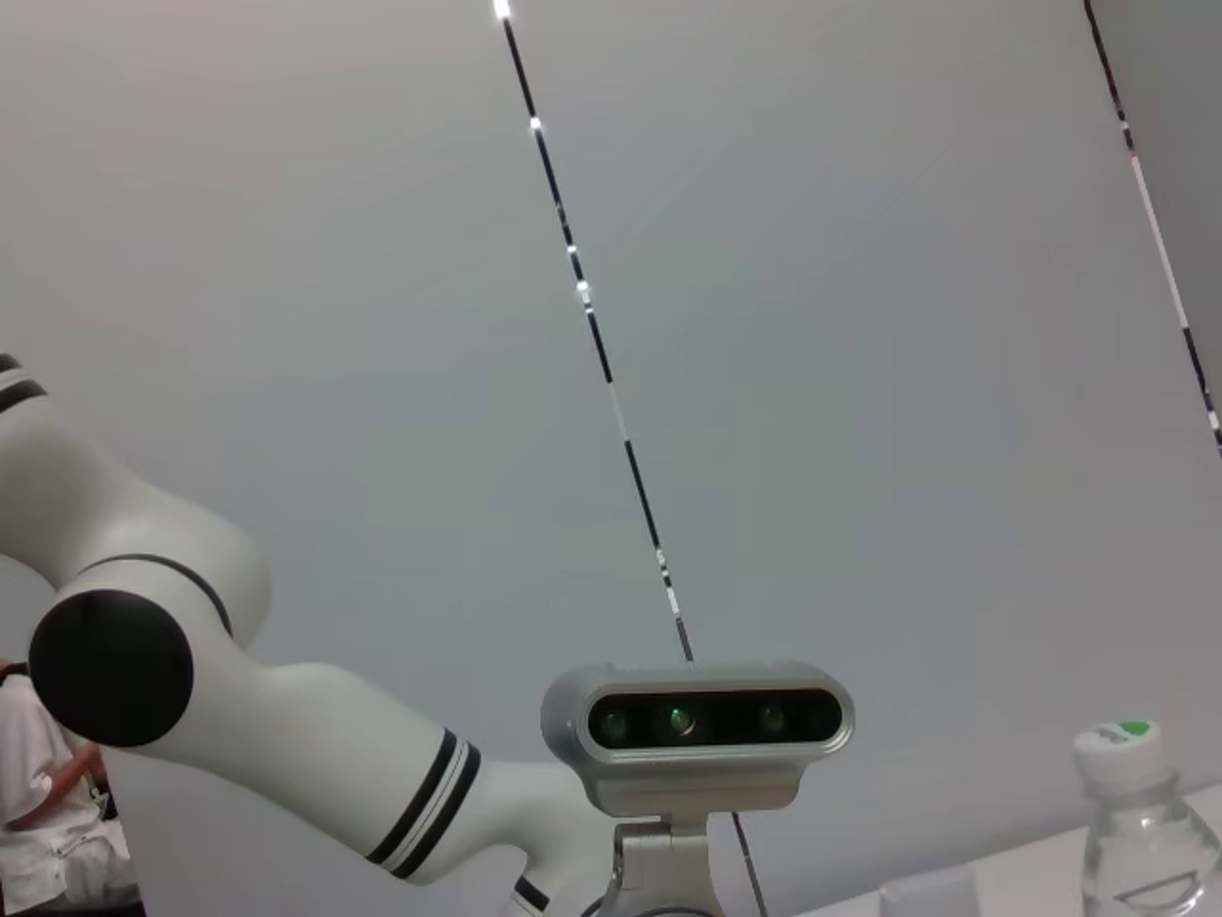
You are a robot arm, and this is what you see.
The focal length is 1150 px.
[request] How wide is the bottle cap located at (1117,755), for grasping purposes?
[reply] Probably around 2.9 cm.
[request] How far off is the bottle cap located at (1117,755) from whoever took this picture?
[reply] 40.8 cm or so.
